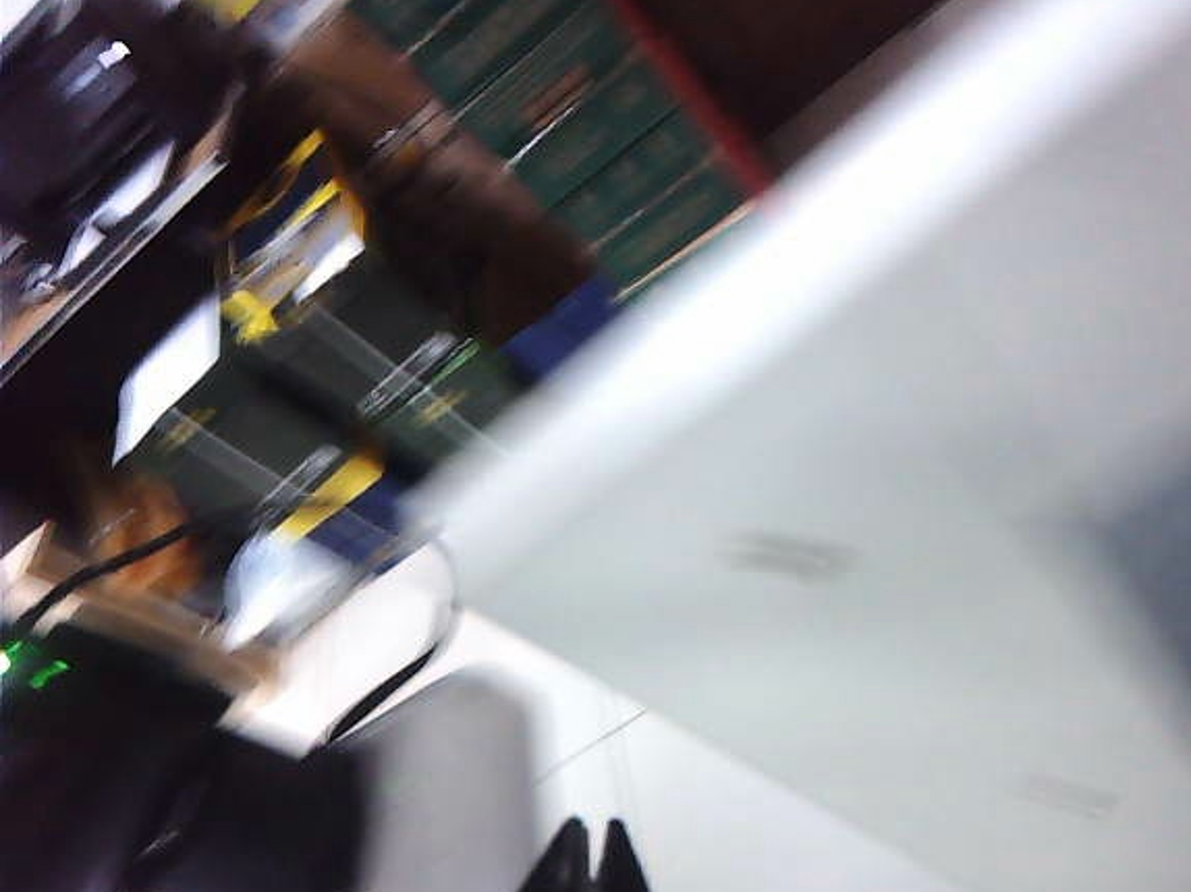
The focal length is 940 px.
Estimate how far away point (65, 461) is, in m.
1.241
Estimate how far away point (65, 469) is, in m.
1.239
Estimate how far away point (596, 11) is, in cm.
75.7
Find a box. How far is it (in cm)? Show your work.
Pixel: (584, 48)
Edges: (481, 139), (615, 21)
Span in the image = sqrt((615 - 481)^2 + (139 - 21)^2) = 179 px
True span: about 14.8 cm
Depth = focal length * true span / span in the image = 940 * 14.8 / 179 = 77.7 cm
